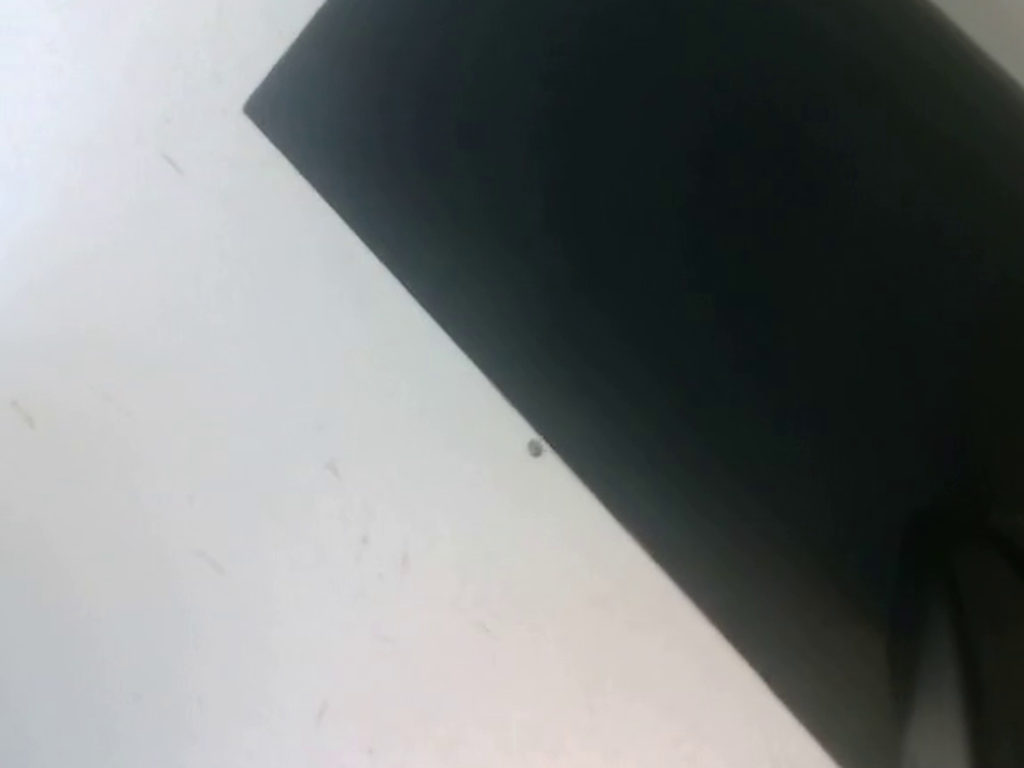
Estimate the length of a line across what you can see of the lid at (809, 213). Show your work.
True size ≈ 9.5 cm
Opposite edges: (553, 448), (983, 55)
Apparent size = √((983 − 553)² + (448 − 55)²) = 583 px
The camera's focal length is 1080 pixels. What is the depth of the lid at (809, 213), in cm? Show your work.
Depth = focal length × true size / apparent size = 1080 × 9.5 / 583 = 17.6 cm
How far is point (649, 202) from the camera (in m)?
0.17
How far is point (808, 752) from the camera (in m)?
0.19
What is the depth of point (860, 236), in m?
0.16
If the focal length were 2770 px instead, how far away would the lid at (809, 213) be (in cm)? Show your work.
Depth = focal length × true size / apparent size = 2770 × 9.5 / 583 = 45.1 cm
